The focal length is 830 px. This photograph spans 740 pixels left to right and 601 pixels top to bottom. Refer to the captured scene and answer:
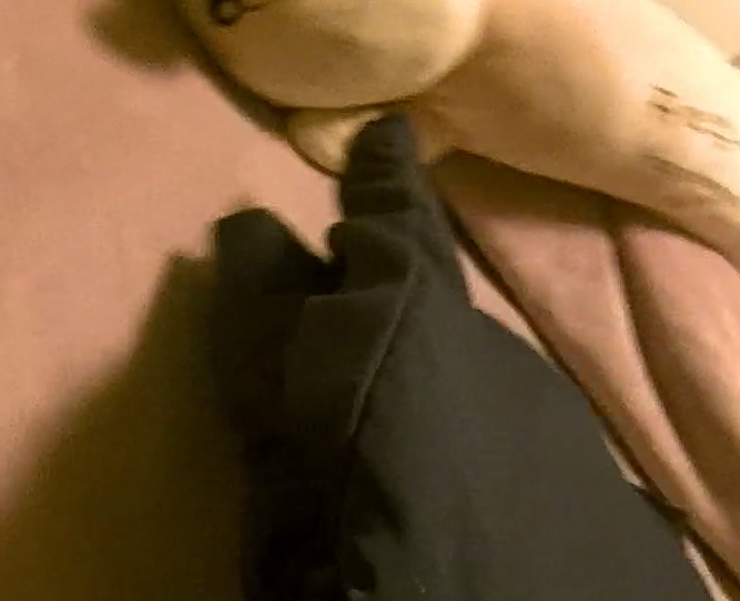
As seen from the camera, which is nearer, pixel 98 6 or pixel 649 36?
pixel 98 6

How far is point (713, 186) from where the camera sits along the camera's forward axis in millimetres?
584

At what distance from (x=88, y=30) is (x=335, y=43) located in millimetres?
133

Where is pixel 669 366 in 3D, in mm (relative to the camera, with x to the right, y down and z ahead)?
(227, 46, 601)

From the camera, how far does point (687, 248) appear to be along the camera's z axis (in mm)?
624

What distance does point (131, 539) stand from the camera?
0.832 feet

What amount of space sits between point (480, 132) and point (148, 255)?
0.268m

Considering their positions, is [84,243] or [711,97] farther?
[711,97]

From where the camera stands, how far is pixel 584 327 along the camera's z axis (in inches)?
23.39

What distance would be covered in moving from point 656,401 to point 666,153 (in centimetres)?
19.1

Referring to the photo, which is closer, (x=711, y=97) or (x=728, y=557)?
(x=711, y=97)

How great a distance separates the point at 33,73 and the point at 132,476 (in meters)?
0.188

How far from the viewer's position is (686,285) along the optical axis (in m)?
0.612

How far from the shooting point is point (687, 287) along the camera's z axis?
2.004 ft

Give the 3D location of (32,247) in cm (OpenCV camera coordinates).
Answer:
(-12.3, -2.2, 28.8)

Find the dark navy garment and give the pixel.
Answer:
(413,444)

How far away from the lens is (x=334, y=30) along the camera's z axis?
43.3 centimetres

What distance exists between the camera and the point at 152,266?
335 mm
